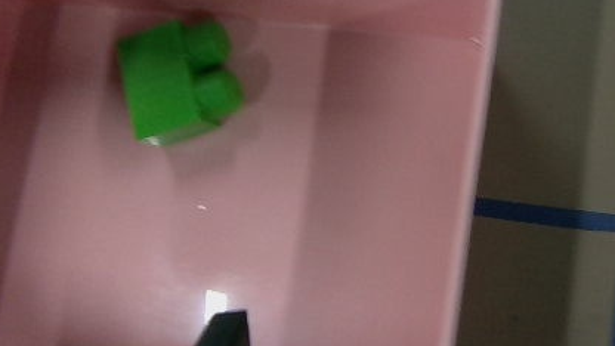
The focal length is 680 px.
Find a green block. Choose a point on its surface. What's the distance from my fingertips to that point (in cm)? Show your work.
Where the fingertips would meet: at (457, 329), depth ≈ 16.0 cm
Green block: at (176, 85), depth ≈ 38.5 cm
Ahead = object depth - fingertip depth = 38.5 - 16.0 = 22.5 cm
Right of the fingertips ≈ -14.3 cm
Down from the fingertips ≈ -5.3 cm
Straight-line distance = √(ahead² + right² + down²) = √(22.5² + (-14.3)² + (-5.3)²) = 27.2 cm
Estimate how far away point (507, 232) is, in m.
0.376
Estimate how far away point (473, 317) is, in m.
0.371
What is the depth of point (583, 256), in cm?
36.7
